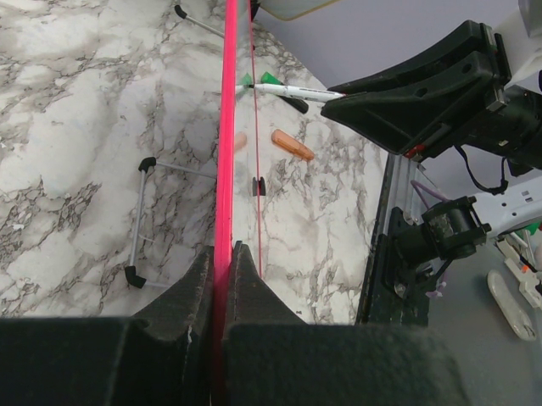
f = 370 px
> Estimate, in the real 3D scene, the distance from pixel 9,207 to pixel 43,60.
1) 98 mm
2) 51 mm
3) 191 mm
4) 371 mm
3
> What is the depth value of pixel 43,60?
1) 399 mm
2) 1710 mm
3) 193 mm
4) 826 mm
1
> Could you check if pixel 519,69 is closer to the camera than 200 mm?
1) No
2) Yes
1
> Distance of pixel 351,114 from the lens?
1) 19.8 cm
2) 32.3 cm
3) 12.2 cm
2
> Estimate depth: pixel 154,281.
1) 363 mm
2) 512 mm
1
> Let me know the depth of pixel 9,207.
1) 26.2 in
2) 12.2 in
2
